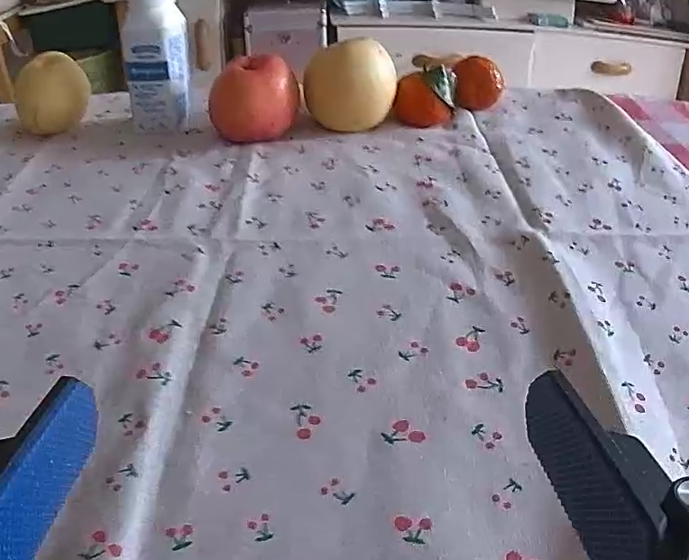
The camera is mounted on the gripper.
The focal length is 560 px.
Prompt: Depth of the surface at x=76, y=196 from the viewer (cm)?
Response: 37.9cm

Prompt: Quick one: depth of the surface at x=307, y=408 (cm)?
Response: 23.7cm

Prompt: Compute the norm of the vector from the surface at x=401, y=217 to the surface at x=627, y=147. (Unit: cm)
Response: 24.3cm

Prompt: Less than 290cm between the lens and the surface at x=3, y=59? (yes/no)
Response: yes

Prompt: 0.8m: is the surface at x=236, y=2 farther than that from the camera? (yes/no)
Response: yes

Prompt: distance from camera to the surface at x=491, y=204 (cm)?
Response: 36.6cm

